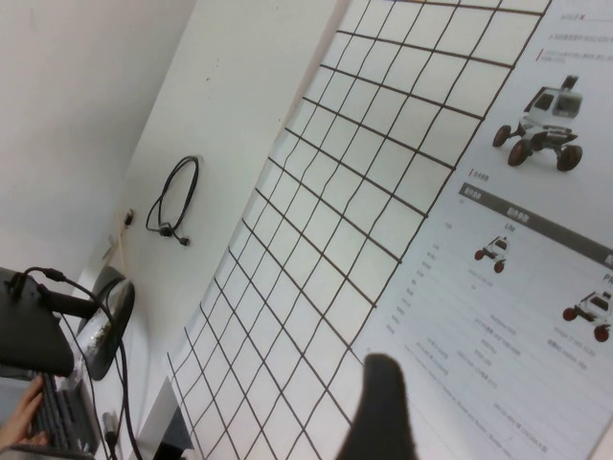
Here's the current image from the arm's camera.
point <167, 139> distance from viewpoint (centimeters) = 102
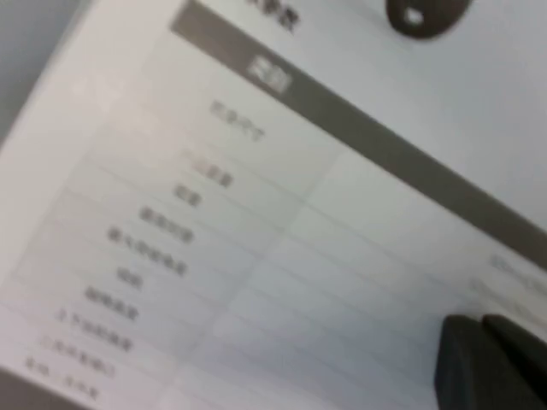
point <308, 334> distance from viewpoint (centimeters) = 12
